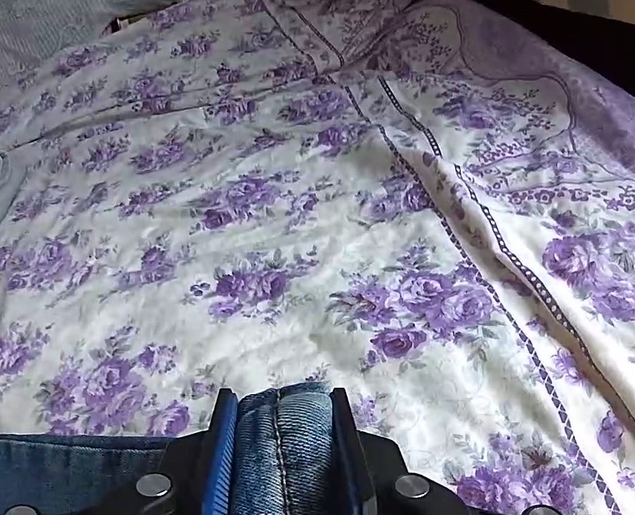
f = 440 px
Q1. Between the spot at (374, 81) and the spot at (631, 190), which is nearer the lens?
A1. the spot at (631, 190)

Q2. Which one is farther, camera-wise: the spot at (47, 470) or the spot at (218, 34)?
A2. the spot at (218, 34)

Q3. What's the depth of the spot at (414, 40) in this frame? Round it.
A3. 47 centimeters

Q4. depth of the spot at (428, 121)
Round it.
A4. 33 centimeters

Q5. the depth at the spot at (548, 441)? Round it.
A5. 13 centimeters

